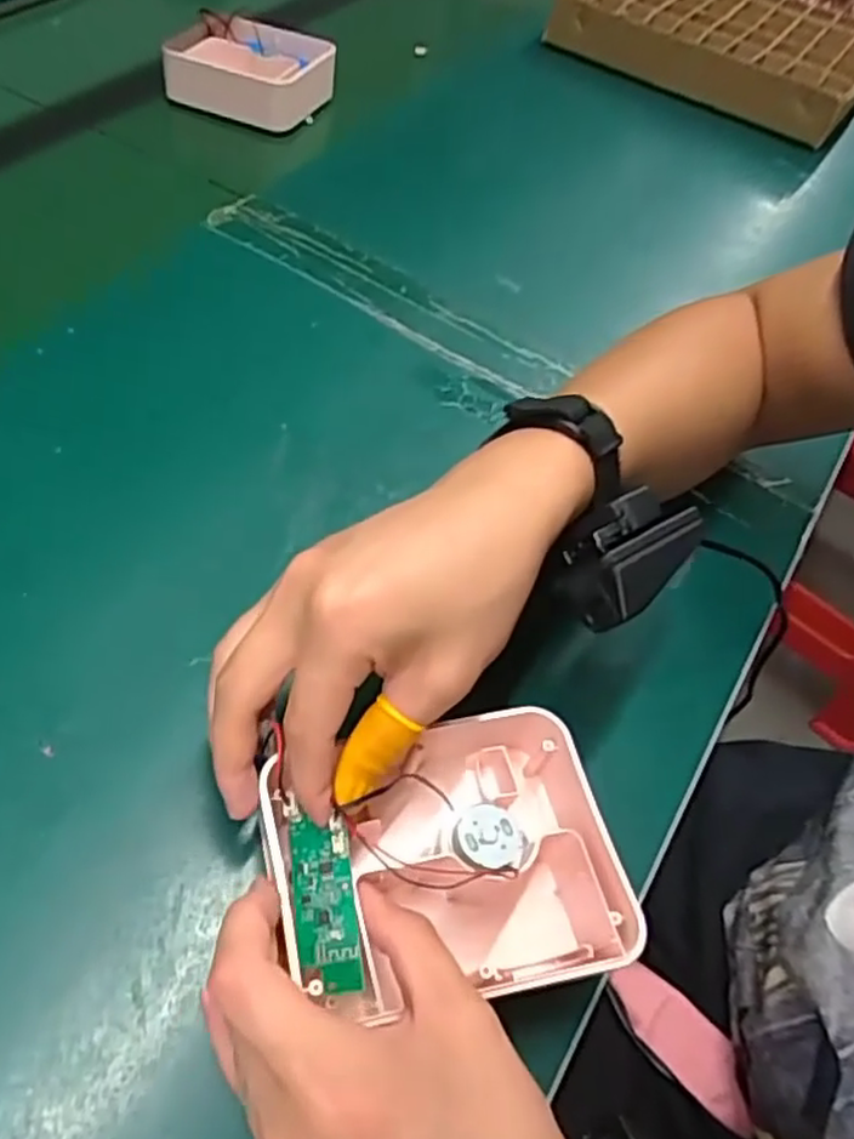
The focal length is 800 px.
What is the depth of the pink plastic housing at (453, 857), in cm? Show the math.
Edge pixels: (269, 875), (628, 875)
Physical size ≈ 13.9 cm
Apparent size = 628 − 269 = 359 px
Distance = focal length × physical size / apparent size = 800 × 13.9 / 359 = 31.0 cm
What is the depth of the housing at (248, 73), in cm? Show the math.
Edge pixels: (162, 49), (332, 96)
Physical size ≈ 15.7 cm
Apparent size = √((332 − 162)² + (96 − 49)²) = 176 px
Distance = focal length × physical size / apparent size = 800 × 15.7 / 176 = 71.4 cm
